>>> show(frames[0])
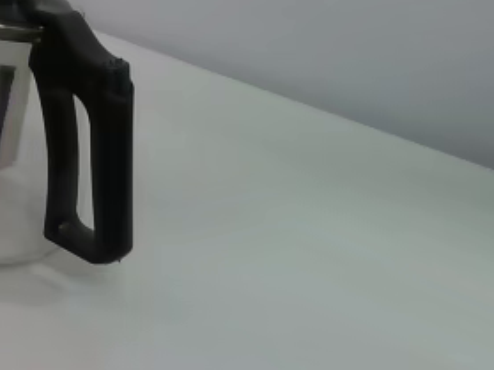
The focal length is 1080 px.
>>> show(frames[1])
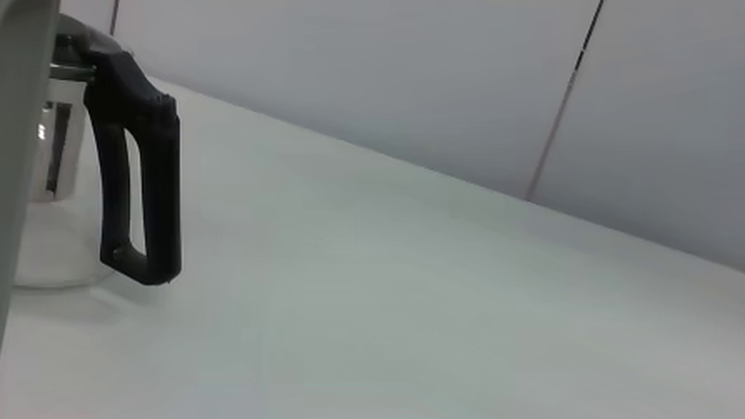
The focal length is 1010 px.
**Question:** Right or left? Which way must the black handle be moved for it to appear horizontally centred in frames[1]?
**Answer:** right

